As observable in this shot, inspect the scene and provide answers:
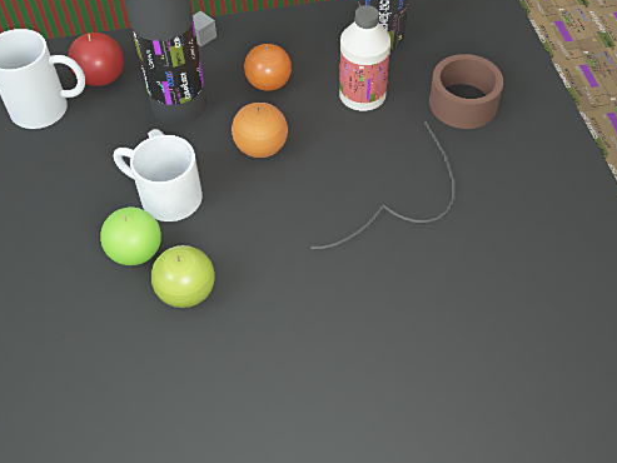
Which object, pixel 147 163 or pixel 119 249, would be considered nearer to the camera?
pixel 119 249

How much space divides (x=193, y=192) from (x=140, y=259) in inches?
4.29

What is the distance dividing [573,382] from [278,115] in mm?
483

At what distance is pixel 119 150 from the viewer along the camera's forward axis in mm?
1019

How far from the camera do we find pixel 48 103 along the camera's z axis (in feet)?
3.622

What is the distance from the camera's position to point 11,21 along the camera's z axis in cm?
161.3

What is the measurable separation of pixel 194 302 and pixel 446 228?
1.061 feet

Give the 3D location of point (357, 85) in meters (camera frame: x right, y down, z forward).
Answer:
(0.065, -0.195, 1.102)

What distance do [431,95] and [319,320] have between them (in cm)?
37.4

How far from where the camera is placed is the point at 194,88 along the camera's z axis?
109.1 cm

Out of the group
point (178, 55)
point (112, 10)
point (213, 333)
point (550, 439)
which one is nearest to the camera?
point (550, 439)

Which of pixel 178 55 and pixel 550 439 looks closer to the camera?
pixel 550 439

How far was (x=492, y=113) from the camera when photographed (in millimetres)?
1114

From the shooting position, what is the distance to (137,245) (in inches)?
37.57

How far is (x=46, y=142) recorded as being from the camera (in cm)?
111.3

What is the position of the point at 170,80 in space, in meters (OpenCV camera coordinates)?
(-0.175, -0.192, 1.060)

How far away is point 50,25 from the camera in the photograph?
163.7cm
